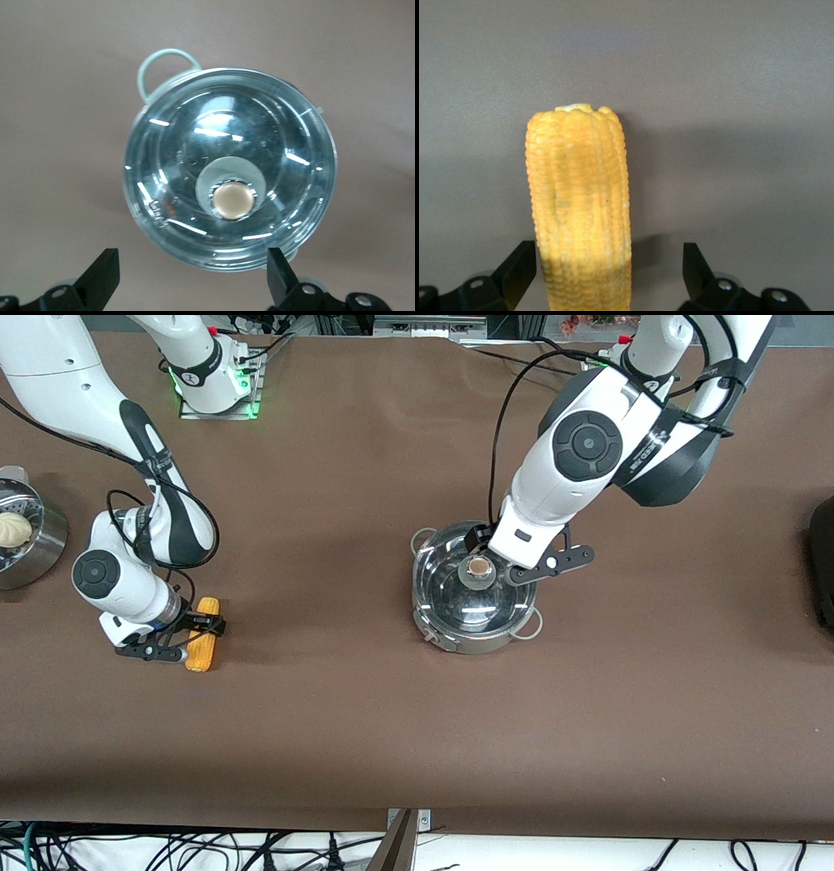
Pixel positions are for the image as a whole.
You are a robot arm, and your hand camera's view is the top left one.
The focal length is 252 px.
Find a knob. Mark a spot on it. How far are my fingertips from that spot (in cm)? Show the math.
Where the fingertips would meet: pixel (193, 253), depth ≈ 16.4 cm
Knob: pixel (232, 199), depth ≈ 23.3 cm
Ahead = object depth - fingertip depth = 23.3 - 16.4 = 6.9 cm
Right of the fingertips ≈ 3.2 cm
Down from the fingertips ≈ -2.4 cm
Total distance = √(ahead² + right² + down²) = √(6.9² + 3.2² + (-2.4)²) = 8.0 cm
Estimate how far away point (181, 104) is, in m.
0.29
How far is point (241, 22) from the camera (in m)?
0.37
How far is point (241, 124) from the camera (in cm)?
35.7
